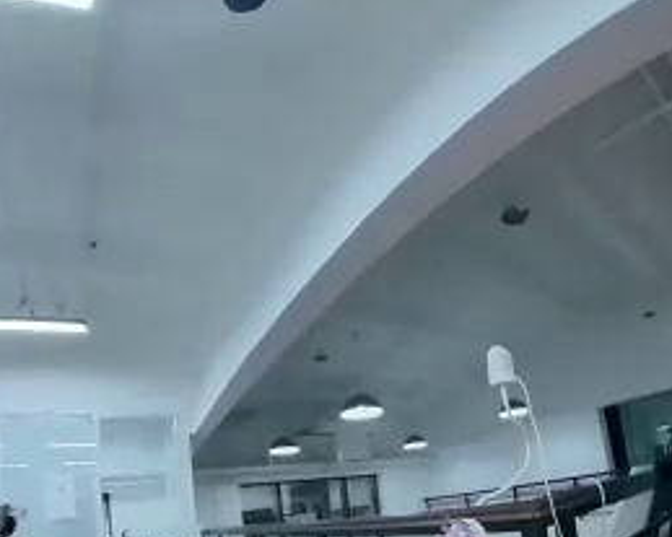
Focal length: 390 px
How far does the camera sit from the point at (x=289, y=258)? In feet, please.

approximately 8.0 ft

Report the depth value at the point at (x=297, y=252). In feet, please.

approximately 7.6 ft

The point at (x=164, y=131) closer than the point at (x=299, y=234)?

no

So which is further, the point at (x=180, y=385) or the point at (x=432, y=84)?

the point at (x=180, y=385)

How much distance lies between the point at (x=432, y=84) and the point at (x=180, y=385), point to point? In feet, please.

approximately 14.2 ft

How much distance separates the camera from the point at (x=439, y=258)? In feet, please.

approximately 13.2 ft

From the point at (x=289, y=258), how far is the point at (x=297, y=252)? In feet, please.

approximately 0.4 ft

